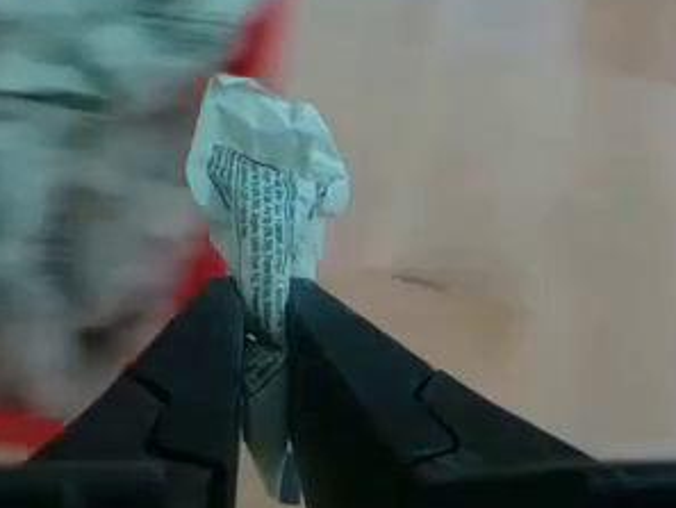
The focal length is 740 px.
How far off is the surface at (151,160) from whoever took this picture?
Answer:
Approximately 15.4 cm
Does the surface at (586,121) lie beyond 10 cm of the camera?
Answer:
Yes
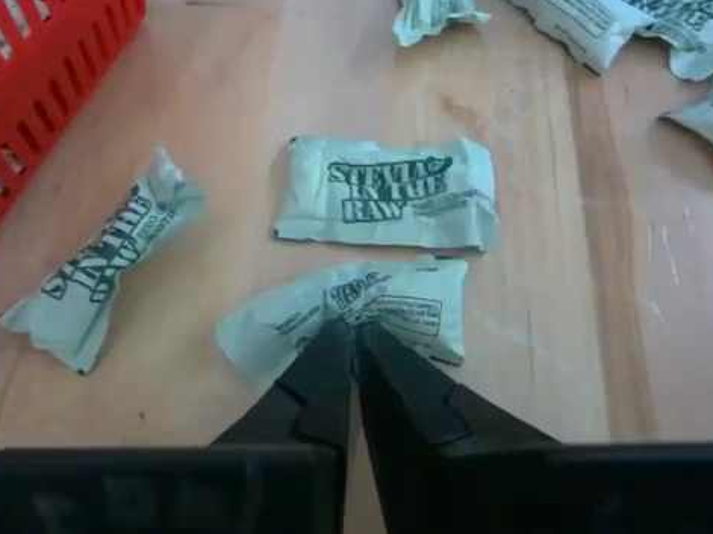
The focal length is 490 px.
How far off is the surface at (476,138) from whoever took this picture?
Answer:
Approximately 13.9 cm
Does the surface at (94,322) lie beyond 5 cm of the camera?
Answer:
Yes
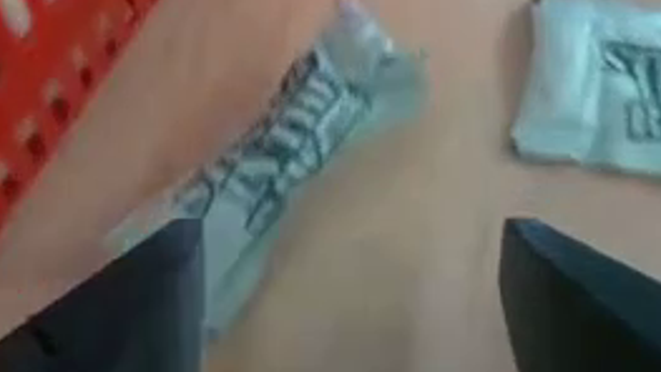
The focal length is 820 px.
How far off is the surface at (265,207) from whoever took this picture?
Answer:
Approximately 11.6 cm
Does the surface at (531,320) lie beyond 4.6 cm of the camera?
Answer:
Yes
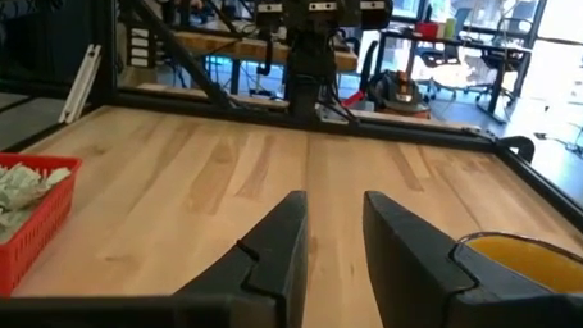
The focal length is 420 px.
How far off is the surface at (219,55) from whoever took this picture?
Answer:
Approximately 163.2 cm
Does the surface at (429,65) lie beyond 280 cm of the camera?
Answer:
Yes
